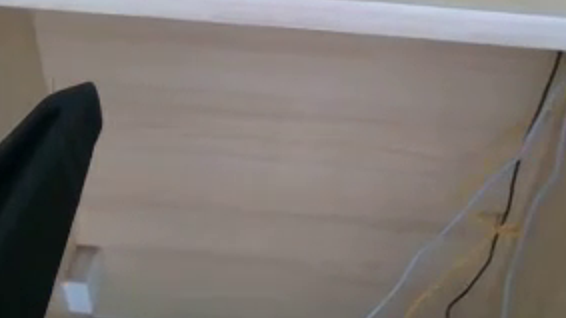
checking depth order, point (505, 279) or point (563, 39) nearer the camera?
point (563, 39)
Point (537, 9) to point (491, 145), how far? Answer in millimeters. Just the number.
622
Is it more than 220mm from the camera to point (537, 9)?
Yes.
